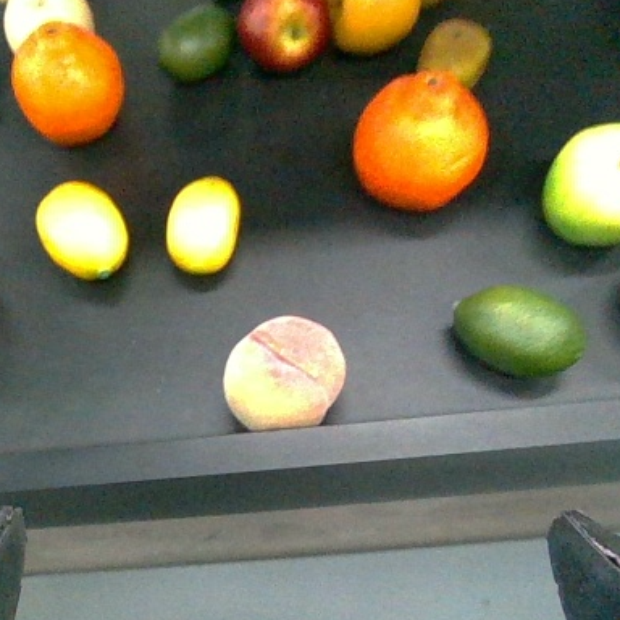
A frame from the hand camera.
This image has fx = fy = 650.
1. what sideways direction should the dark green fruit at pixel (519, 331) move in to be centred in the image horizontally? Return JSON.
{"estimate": "left"}
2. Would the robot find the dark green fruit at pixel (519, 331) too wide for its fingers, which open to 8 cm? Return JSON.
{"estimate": false}
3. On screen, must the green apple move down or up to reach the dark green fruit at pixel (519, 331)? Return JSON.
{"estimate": "down"}
